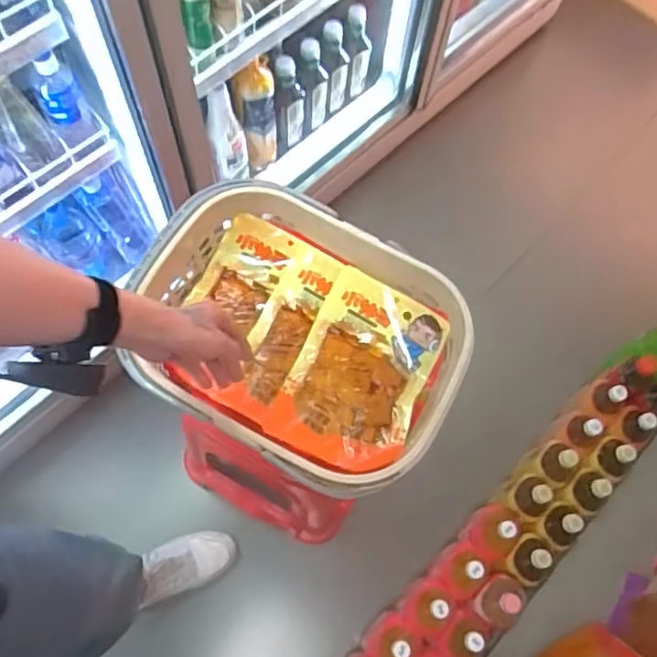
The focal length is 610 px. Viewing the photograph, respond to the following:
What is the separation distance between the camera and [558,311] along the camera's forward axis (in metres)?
1.689

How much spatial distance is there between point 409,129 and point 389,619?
1162mm

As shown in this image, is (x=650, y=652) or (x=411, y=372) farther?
(x=650, y=652)

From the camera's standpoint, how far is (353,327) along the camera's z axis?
81.5 cm

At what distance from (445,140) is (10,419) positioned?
1226mm

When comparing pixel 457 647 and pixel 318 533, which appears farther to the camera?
pixel 318 533

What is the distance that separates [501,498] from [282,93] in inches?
38.02

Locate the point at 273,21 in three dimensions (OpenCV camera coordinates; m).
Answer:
(-0.104, -0.576, 1.138)

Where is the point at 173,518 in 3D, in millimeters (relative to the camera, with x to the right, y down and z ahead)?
(-514, 629, 2012)

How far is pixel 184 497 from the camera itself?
2024mm

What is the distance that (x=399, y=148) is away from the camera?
5.255 ft

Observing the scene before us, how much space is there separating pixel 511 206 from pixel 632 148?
16.91 inches

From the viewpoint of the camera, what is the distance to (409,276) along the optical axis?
2.609 ft

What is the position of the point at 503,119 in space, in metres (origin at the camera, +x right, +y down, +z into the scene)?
(0.467, -0.557, 1.617)

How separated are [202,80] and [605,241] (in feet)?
3.713

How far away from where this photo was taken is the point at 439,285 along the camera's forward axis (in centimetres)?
77.6

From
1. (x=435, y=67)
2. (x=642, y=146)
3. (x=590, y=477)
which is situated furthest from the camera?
(x=642, y=146)

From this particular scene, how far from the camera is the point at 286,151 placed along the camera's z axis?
4.742 feet

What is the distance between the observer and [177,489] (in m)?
2.034

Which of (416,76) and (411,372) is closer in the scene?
(411,372)

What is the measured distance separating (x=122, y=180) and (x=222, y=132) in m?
0.258

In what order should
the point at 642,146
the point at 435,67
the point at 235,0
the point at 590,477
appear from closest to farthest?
the point at 235,0, the point at 590,477, the point at 435,67, the point at 642,146

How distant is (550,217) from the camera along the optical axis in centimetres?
160.1
